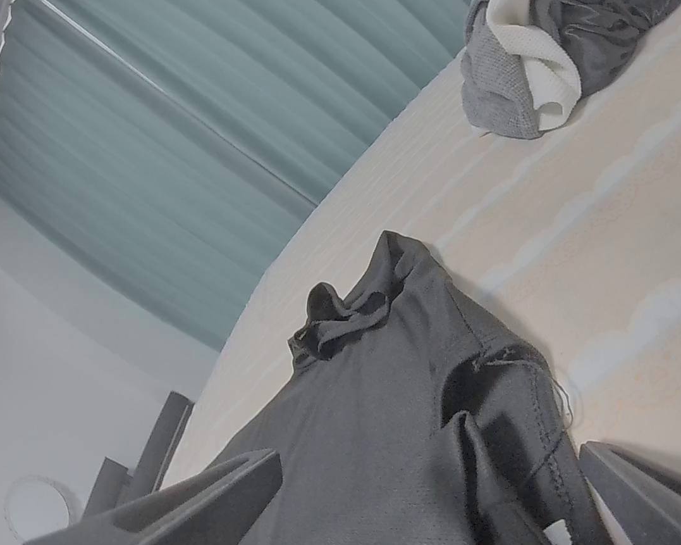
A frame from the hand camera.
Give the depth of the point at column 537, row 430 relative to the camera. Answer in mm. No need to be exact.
94 mm
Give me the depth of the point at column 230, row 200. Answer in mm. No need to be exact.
1834 mm
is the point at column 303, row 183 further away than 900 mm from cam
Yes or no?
yes
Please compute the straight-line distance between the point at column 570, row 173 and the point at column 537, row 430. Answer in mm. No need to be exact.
146 mm
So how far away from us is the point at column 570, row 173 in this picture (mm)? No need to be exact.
155 mm
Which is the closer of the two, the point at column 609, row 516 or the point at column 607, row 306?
the point at column 609, row 516
